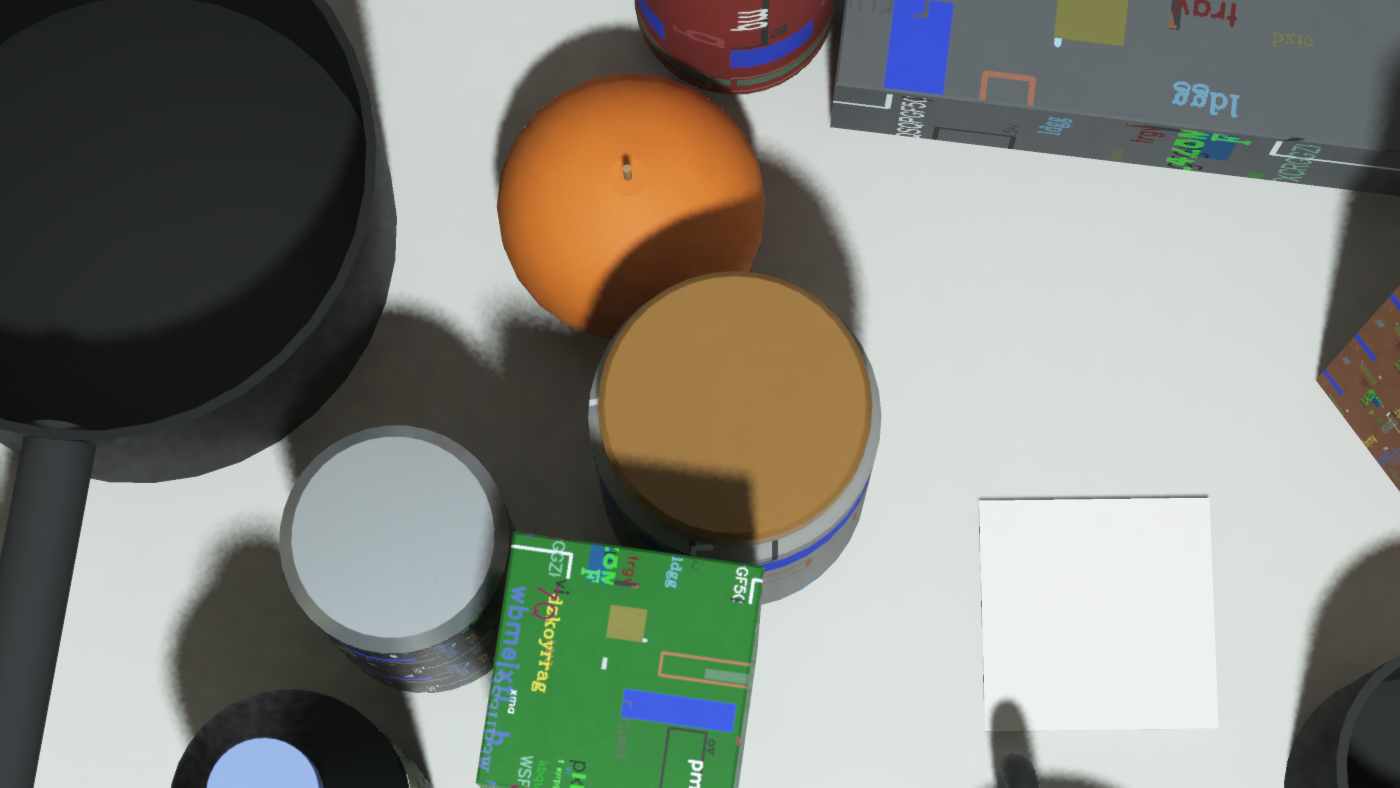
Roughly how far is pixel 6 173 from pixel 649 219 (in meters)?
0.23

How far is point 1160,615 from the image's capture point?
1113 millimetres

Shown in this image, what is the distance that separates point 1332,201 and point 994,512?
0.498 feet

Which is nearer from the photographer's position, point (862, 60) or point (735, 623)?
point (735, 623)

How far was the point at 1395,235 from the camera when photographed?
113.8 cm

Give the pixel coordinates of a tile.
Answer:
(1097, 615)

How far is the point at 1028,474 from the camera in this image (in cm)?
112.4

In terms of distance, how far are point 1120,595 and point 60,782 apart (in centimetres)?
34.1

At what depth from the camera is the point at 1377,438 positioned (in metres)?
1.11

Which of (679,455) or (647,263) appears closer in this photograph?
(679,455)

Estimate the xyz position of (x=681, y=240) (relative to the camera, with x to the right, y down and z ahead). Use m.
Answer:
(-0.006, -0.047, 1.066)

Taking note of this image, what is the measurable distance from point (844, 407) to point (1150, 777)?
19.2cm

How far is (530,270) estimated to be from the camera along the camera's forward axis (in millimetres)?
1082

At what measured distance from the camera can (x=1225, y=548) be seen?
111.9 cm

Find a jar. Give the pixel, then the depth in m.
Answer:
(736, 427), 0.992 m

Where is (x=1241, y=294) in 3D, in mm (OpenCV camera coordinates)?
(175, -32, 1135)

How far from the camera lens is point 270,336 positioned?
1130mm

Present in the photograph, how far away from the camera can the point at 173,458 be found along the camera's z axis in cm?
108.4

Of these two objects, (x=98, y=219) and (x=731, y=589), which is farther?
(x=98, y=219)
